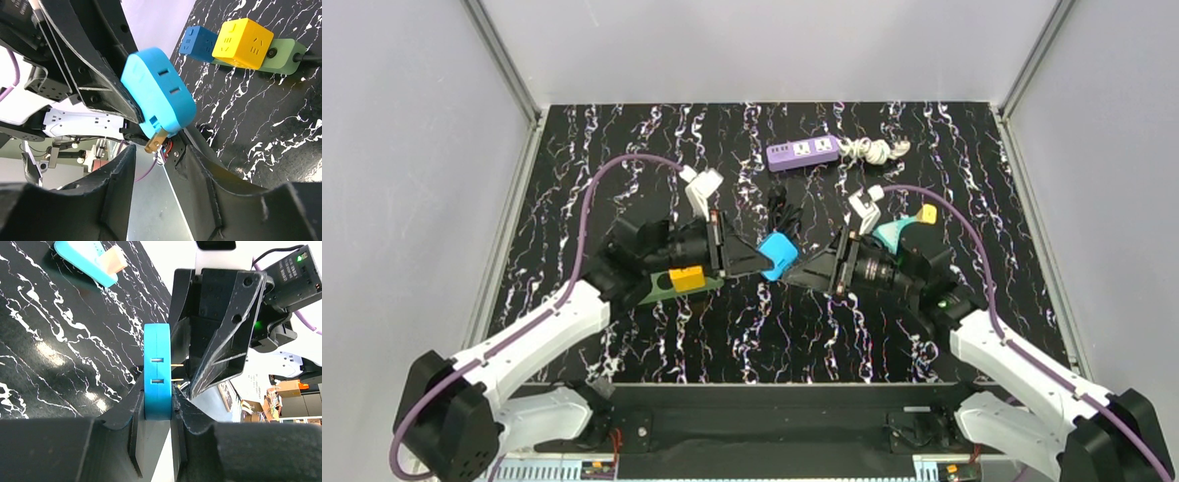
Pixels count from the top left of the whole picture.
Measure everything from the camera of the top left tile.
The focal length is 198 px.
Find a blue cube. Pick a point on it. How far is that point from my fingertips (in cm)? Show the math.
Where the fingertips would meet: pixel (160, 148), depth: about 14.9 cm
Blue cube: pixel (200, 39), depth: about 40.1 cm
Ahead = object depth - fingertip depth = 40.1 - 14.9 = 25.2 cm
Right of the fingertips: about 7.8 cm
Down from the fingertips: about -19.0 cm
Distance = sqrt(ahead^2 + right^2 + down^2) = sqrt(25.2^2 + 7.8^2 + (-19.0)^2) = 32.5 cm
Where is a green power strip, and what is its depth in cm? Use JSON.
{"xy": [286, 50], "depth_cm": 28.4}
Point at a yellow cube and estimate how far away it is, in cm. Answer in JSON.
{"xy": [242, 42], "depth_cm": 28.8}
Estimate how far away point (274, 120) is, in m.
0.31
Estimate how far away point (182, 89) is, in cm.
11.7
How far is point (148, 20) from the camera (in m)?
0.67
